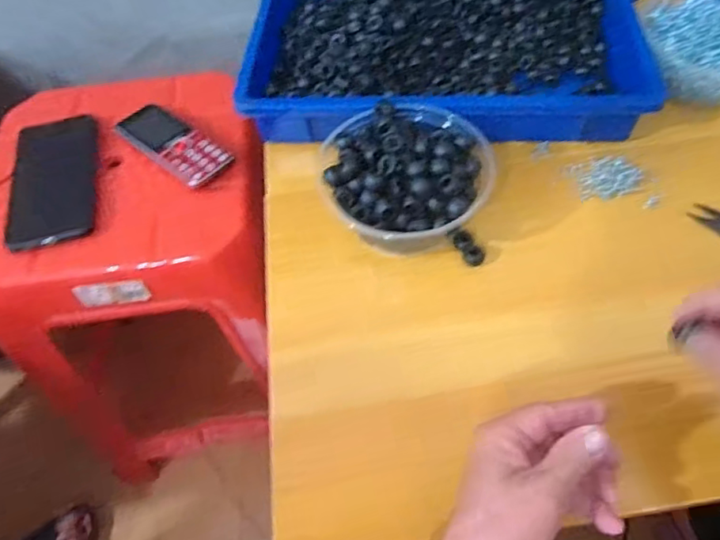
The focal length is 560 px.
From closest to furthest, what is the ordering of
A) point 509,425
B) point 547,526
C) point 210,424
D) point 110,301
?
point 547,526 → point 509,425 → point 110,301 → point 210,424

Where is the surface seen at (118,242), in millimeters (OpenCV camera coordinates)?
(-226, -26, 539)

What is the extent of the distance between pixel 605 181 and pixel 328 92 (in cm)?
25.6

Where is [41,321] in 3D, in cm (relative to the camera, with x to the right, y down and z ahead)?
(-32.1, 5.2, 59.0)

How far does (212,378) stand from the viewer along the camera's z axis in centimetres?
86.5

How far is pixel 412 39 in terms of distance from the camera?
1.796 feet

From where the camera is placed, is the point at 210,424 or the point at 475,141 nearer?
the point at 475,141

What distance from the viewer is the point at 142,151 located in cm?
57.5

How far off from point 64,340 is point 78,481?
209 mm

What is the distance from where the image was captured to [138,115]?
24.03 inches

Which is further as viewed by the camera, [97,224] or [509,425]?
[97,224]

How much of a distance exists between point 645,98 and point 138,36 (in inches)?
22.61

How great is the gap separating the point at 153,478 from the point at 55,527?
0.136 meters

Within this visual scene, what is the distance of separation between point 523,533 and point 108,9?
0.689 metres

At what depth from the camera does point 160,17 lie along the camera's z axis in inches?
26.41

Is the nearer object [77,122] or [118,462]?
[77,122]

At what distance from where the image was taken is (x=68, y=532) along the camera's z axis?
83.8cm

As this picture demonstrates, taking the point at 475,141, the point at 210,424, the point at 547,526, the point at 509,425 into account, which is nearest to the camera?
the point at 547,526

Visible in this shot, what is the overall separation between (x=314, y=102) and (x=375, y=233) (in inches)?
6.24

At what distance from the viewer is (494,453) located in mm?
304

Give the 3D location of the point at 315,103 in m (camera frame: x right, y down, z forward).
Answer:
(-0.040, -0.150, 0.504)

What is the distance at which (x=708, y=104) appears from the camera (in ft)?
1.678

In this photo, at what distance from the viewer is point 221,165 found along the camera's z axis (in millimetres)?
556
